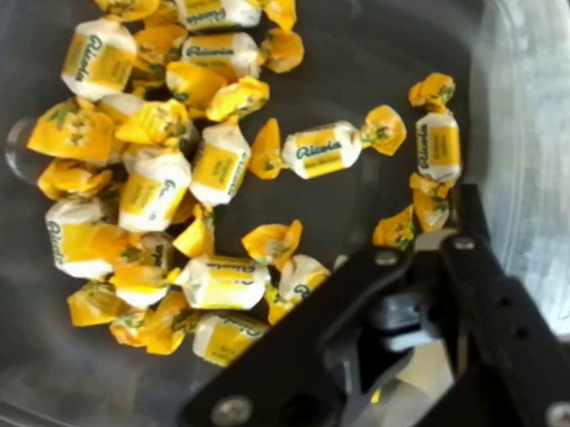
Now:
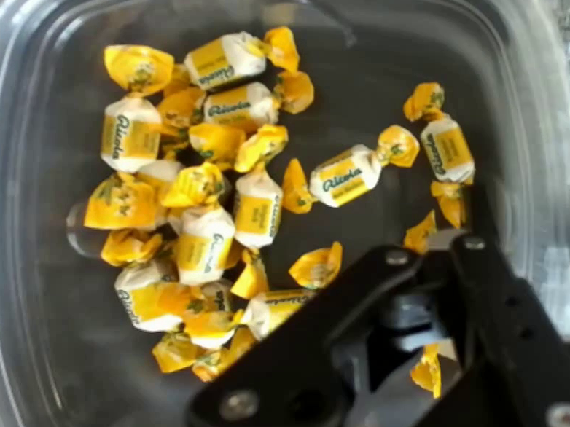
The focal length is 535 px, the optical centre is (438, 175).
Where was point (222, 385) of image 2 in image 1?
on the gripper
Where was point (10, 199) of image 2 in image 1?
out of view
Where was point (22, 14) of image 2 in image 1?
out of view
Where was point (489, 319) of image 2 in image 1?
on the gripper
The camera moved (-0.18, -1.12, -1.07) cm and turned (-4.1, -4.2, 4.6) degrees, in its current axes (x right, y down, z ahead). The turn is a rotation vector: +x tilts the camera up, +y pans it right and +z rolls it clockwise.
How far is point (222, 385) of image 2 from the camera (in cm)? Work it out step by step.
In image 1: it moves with the camera, so can't triangulate
Depth by eye: about 8.4 cm
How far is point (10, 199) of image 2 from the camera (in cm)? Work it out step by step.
In image 1: out of view, so can't triangulate
Depth by eye: about 17.0 cm
